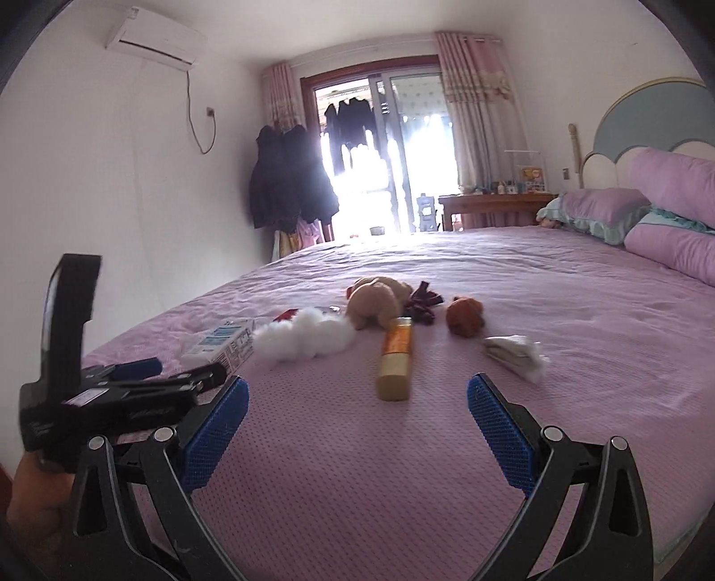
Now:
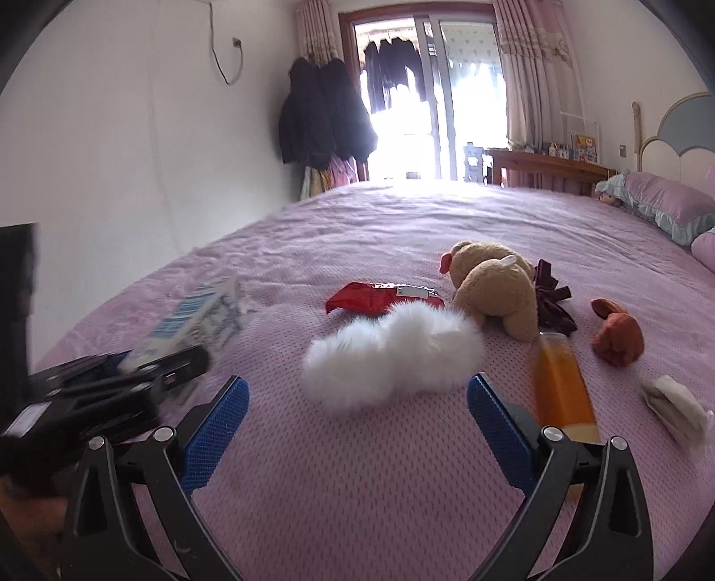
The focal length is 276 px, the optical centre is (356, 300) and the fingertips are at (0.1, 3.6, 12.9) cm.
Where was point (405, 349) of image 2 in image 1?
[303, 328]
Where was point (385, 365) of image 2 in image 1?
[292, 336]
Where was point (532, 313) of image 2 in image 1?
[392, 311]
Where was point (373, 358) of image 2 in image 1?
[285, 332]
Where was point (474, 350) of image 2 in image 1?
[348, 332]
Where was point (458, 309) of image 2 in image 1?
[346, 315]
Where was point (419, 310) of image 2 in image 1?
[311, 310]
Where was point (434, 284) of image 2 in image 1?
[341, 307]
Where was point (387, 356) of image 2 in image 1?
[293, 332]
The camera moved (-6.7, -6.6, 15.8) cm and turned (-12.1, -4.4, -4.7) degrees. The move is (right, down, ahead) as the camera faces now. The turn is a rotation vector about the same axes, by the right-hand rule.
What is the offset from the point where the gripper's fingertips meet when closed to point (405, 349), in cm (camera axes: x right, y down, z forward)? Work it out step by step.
Match in image 1: (303, 328)
Lens distortion: small
With the camera's turn undone = (303, 328) rotated by (12.1, 4.4, 4.7) degrees = (325, 266)
Parallax in y = 266 − 349 = -83 px
Pixels from centre = 266 − 300 = -34 px
Depth = (focal length × move down − pixels from centre × move ahead) / parallax = (276 × (-6.6) − (-34) × 15.8) / (-83) = (-1821.6 − (-537.2)) / (-83) = -1284.4 / (-83) = 15.5 cm
Right of the camera = (x − centre x) × depth / focal length = (405 − 356) × 15.5 / 276 = 2.8 cm
Down from the camera = (y − centre y) × depth / focal length = (349 − 300) × 15.5 / 276 = 2.8 cm
Offset = (right, down, depth) − fingertips = (2.8, 2.8, 15.5) − (0.1, 3.6, 12.9) = (2.7, -0.8, 2.6) cm
Between the fingers? no
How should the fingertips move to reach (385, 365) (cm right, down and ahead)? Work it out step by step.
Match in image 1: (292, 336)
Lens distortion: small
With the camera's turn undone = (292, 336) rotated by (12.1, 4.4, 4.7) degrees = (314, 273)
Parallax in y = 273 − 365 = -92 px
Pixels from centre = 273 − 300 = -27 px
Depth = (focal length × move down − pixels from centre × move ahead) / parallax = (276 × (-6.6) − (-27) × 15.8) / (-92) = (-1821.6 − (-426.6)) / (-92) = -1395 / (-92) = 15.2 cm
Right of the camera ≈ 1.7 cm
Down from the camera ≈ 3.7 cm
Offset = (right, down, depth) − fingertips = (1.7, 3.7, 15.2) − (0.1, 3.6, 12.9) = (1.6, 0.1, 2.3) cm
Between the fingers? no
